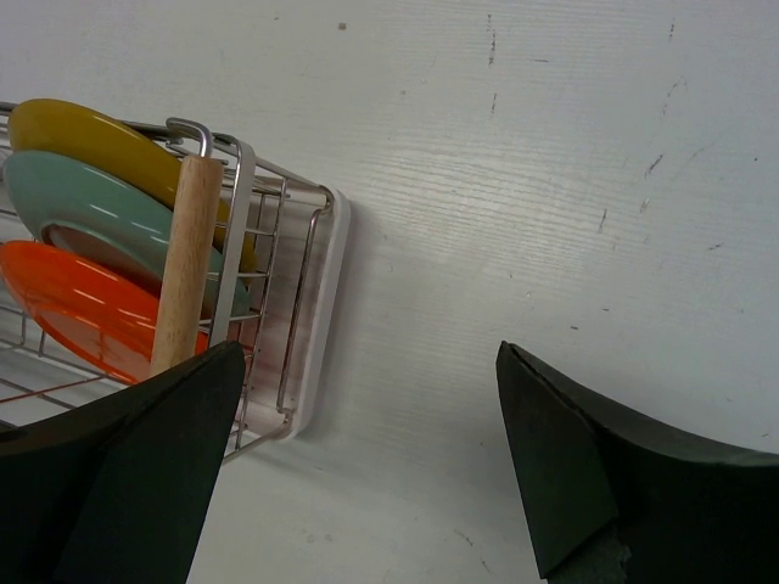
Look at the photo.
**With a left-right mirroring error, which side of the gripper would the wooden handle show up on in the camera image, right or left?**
right

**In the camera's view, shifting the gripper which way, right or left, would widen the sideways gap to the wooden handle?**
right

